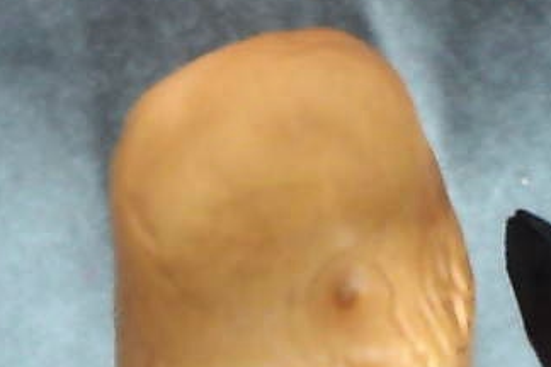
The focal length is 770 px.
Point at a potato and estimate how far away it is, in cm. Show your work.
Location: (295, 294)
Edges: (116, 259), (466, 259)
Span in the image = 466 − 116 = 350 px
Actual span ≈ 5.0 cm
Depth = focal length × actual span / span in the image = 770 × 5.0 / 350 = 11.0 cm
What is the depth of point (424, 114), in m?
0.158
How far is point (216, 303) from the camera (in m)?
0.100
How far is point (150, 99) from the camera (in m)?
0.114
